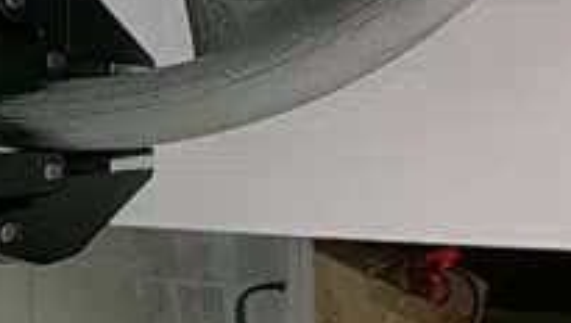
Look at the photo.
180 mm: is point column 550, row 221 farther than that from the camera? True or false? True.
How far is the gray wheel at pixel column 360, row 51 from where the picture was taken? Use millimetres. The gray wheel at pixel column 360, row 51 sits about 120 mm away.
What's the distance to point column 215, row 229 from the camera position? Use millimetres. Its depth is about 479 mm.
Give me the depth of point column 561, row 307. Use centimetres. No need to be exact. That's 122 cm.
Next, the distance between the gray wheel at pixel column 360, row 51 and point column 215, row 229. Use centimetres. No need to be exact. My estimate is 37 cm.
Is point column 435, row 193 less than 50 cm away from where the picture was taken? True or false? True.
